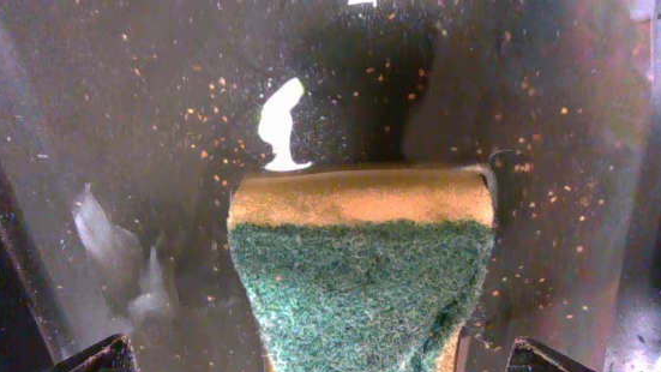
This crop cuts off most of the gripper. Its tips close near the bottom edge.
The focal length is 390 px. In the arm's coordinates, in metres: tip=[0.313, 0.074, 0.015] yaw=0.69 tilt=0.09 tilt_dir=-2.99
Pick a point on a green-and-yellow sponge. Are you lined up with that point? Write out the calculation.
Green-and-yellow sponge: at (358, 276)
Spot straight below the gripper: (318, 357)
Offset right in the picture ≈ 0.009 m
Offset up in the picture ≈ 0.026 m
Picture right, in the arm's axes = (cos(yaw), sin(yaw)) = (cos(0.69), sin(0.69)) = (0.771, 0.637)
Picture up, in the arm's axes = (-sin(yaw), cos(yaw)) = (-0.637, 0.771)
Move = offset right × picture right + offset up × picture up = 0.009 × (0.771, 0.637) + 0.026 × (-0.637, 0.771) = (-0.010, 0.026) m
Target = tip + move = (0.313, 0.074) + (-0.010, 0.026) = (0.303, 0.100) m
Distance to move = √((-0.010)² + 0.026²) = 0.028 m
Lined up (within 0.02 m)? 0.028 ≥ 0.02, so no
